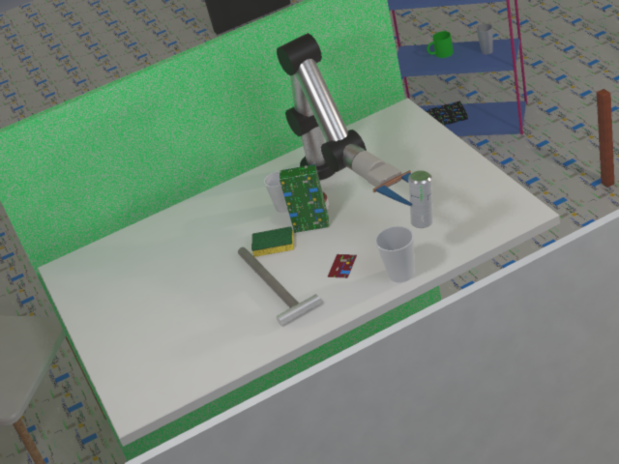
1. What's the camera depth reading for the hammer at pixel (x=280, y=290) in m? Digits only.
2.60
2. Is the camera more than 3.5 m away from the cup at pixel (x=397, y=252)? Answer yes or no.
No
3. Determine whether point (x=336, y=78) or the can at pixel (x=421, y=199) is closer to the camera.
can at pixel (x=421, y=199)
